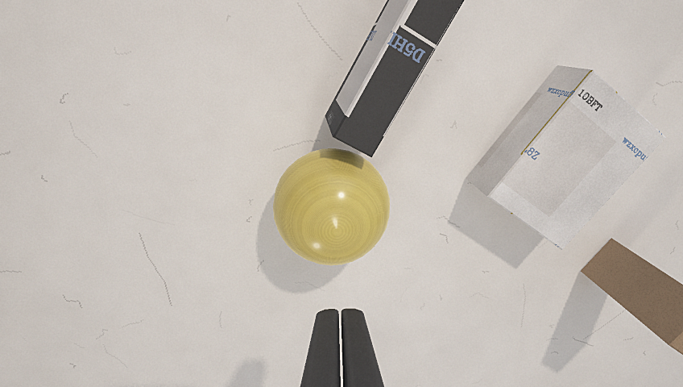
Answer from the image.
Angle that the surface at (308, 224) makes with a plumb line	66°
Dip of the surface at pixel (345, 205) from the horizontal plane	23°
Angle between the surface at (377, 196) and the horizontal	52°
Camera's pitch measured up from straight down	21°
